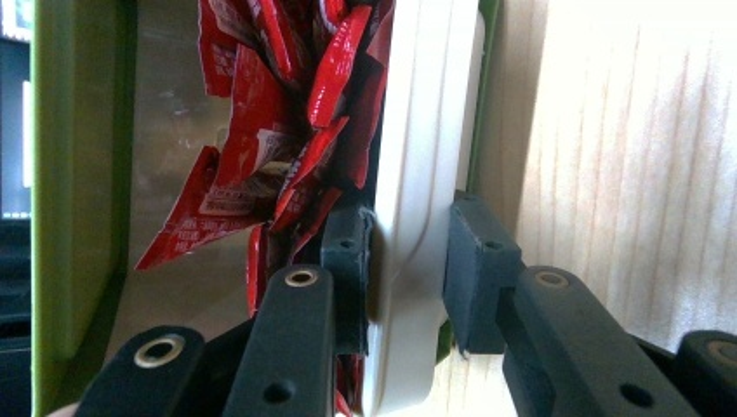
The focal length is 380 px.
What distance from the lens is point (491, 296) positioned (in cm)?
7.2

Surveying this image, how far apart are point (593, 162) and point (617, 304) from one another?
0.039 m

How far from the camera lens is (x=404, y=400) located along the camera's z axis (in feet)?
0.267

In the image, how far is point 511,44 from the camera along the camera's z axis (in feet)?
0.435

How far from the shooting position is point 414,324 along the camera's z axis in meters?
0.079

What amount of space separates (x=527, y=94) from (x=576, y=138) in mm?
25

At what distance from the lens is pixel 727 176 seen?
0.081 meters

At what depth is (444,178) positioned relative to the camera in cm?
7.6

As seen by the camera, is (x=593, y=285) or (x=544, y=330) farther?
(x=593, y=285)

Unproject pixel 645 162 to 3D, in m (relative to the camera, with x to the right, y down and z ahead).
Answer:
(0.070, -0.012, 0.095)

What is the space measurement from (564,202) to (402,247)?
6.6cm

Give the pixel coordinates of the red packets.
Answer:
[277, 157]

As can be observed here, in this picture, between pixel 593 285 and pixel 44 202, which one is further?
pixel 593 285

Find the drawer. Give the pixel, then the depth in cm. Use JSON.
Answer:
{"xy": [418, 174], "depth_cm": 7.3}

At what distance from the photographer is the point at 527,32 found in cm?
12.7

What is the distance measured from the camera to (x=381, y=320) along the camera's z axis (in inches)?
2.99

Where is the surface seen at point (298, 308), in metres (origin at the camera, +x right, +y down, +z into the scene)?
(-0.012, 0.016, 0.062)

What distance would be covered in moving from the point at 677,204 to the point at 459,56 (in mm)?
65
